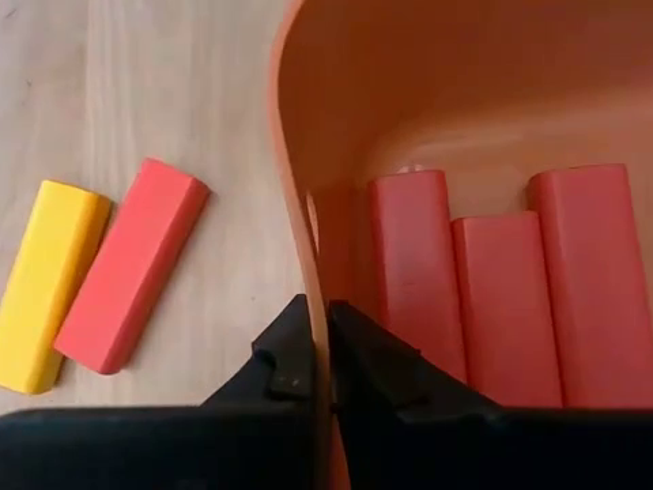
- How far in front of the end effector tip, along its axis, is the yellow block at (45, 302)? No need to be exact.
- approx. 4cm
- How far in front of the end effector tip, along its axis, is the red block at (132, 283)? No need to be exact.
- approx. 4cm
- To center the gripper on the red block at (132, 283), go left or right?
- left
